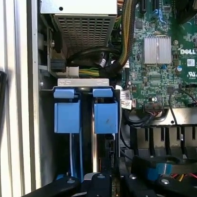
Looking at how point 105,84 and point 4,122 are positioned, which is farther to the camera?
point 4,122

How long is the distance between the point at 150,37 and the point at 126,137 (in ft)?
0.548

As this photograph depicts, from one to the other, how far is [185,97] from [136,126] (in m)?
0.123

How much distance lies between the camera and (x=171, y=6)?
0.312 m

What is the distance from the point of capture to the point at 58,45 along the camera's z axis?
0.192 metres

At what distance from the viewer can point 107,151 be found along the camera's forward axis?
0.169 metres

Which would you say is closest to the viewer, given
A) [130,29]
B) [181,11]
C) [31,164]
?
[31,164]

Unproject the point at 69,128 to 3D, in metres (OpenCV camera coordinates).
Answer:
(-0.025, 0.026, 0.161)

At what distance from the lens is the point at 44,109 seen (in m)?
0.162

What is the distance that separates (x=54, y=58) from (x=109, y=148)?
0.105 meters

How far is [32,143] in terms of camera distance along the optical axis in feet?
0.480

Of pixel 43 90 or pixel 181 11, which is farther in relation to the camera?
pixel 181 11

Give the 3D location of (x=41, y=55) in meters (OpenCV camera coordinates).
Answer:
(-0.049, -0.037, 0.162)

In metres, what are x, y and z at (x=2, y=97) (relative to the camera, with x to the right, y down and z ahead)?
(-0.158, -0.001, 0.306)

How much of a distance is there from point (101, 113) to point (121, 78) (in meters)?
0.100

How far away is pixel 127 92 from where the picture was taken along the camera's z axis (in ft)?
0.780

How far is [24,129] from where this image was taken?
12.57 inches

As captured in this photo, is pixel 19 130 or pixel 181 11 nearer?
pixel 181 11

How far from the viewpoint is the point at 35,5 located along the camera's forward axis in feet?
0.488

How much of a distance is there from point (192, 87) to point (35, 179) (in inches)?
10.89

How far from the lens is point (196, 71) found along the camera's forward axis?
312mm

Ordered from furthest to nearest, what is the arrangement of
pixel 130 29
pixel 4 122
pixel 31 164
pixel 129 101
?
1. pixel 4 122
2. pixel 129 101
3. pixel 130 29
4. pixel 31 164

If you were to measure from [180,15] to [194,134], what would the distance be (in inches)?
6.88
